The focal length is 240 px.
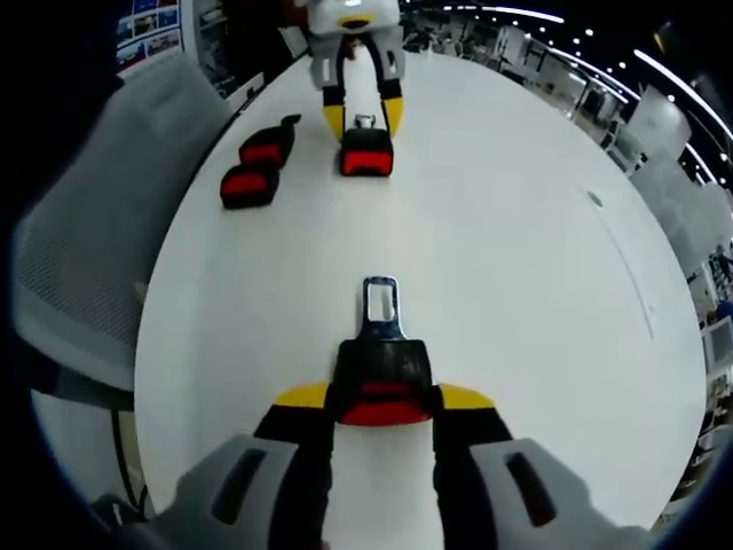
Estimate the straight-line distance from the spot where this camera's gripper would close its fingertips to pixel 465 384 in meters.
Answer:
0.05

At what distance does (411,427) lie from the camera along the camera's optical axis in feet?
0.40

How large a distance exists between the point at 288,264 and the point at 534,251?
216 mm

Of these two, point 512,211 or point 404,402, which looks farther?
point 512,211

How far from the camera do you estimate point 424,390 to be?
112 millimetres

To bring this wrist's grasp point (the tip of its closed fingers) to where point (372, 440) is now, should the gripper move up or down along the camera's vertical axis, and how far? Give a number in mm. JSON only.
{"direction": "down", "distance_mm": 29}

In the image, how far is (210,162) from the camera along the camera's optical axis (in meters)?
0.23

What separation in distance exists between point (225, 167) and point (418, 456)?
1.085 feet

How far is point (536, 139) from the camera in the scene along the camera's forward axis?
14.01 inches

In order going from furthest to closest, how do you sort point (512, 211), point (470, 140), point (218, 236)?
1. point (470, 140)
2. point (512, 211)
3. point (218, 236)

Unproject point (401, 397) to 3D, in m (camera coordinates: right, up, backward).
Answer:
(0.013, -0.056, -0.107)

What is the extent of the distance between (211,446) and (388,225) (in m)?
0.21

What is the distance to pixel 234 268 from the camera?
163 mm

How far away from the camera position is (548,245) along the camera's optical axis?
0.657 feet

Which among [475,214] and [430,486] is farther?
[475,214]

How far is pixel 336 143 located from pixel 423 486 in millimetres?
326

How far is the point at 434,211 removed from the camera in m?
0.20

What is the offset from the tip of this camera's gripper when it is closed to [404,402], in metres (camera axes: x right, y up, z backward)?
(0.011, 0.003, 0.019)

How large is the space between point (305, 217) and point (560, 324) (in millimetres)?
235

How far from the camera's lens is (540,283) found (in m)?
0.18

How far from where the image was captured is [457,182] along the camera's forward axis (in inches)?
9.00

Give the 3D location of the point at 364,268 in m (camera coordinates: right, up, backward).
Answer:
(-0.007, 0.008, -0.170)

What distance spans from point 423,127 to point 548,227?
21.4cm

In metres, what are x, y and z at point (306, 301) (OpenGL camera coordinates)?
(-0.045, -0.014, -0.155)

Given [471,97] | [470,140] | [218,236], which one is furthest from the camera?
[471,97]

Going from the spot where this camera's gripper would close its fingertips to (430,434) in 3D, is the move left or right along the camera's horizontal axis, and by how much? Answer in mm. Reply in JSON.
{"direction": "right", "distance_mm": 29}

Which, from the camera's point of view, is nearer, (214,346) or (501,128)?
(214,346)
